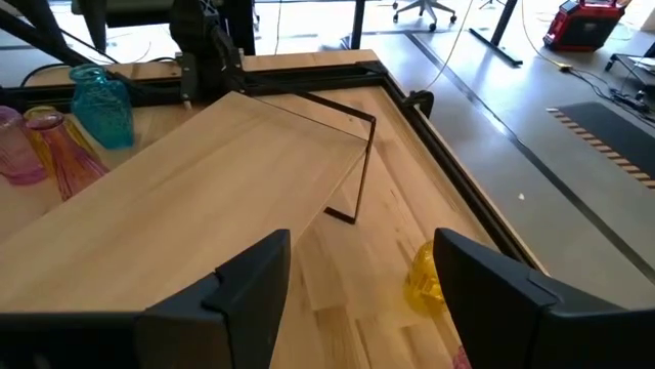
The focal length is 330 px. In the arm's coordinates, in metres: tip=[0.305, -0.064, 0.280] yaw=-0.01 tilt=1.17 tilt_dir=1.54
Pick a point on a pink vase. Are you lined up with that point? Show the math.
Pink vase: at (78, 168)
Where the gripper would land if lowered vertically: below the image
Gap right in the image ≈ -0.315 m
Gap up in the image ≈ 0.240 m
Image right, in the arm's axes = (cos(yaw), sin(yaw)) = (cos(-0.01), sin(-0.01)) = (1.000, -0.010)
Image up, in the arm's axes = (-sin(yaw), cos(yaw)) = (0.010, 1.000)
Move = gap right × image right + gap up × image up = -0.315 × (1.000, -0.010) + 0.240 × (0.010, 1.000) = (-0.313, 0.243) m
Target = tip + move = (0.305, -0.064) + (-0.313, 0.243) = (-0.008, 0.179) m
Distance to move = √((-0.313)² + 0.243²) = 0.396 m
Lined up (within 0.02 m)? 0.396 ≥ 0.02, so no
